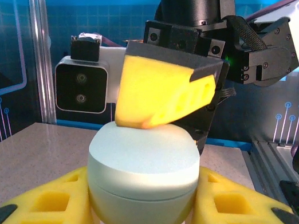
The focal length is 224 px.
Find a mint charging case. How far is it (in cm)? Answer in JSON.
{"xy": [142, 161], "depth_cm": 7.0}
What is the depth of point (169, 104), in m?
0.094
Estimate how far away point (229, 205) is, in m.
0.069
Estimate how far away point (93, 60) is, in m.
0.180
